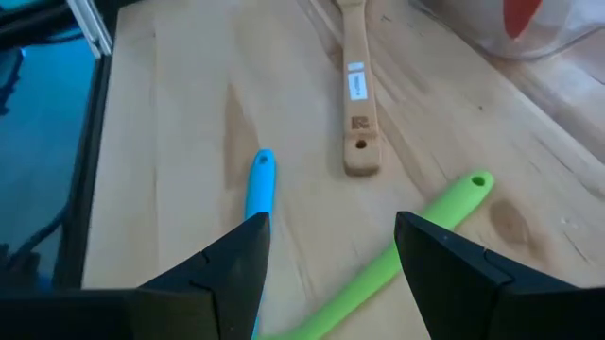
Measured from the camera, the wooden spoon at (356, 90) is 0.229 metres away.
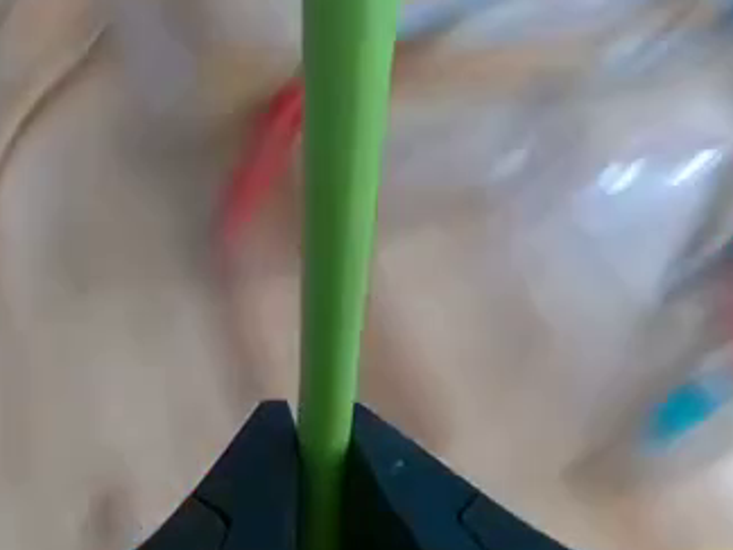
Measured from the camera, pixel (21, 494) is 0.274 metres away.
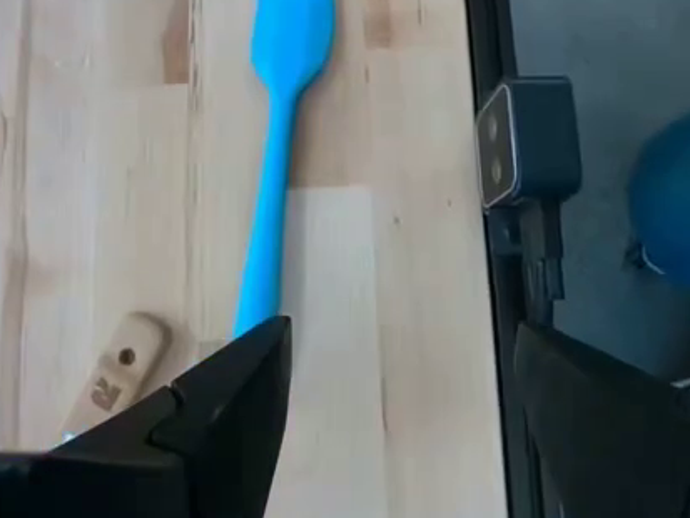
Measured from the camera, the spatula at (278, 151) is 0.259 metres away.
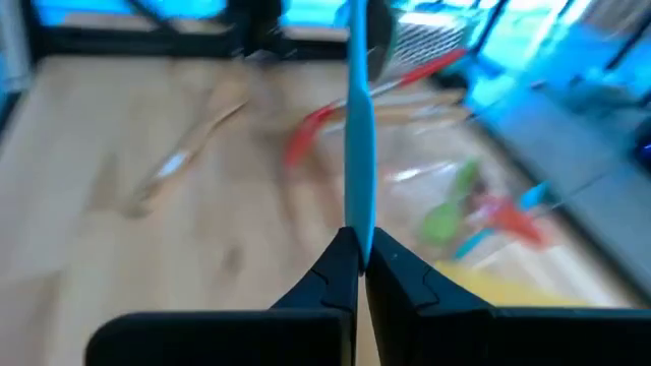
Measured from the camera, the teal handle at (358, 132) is 0.098 metres away.
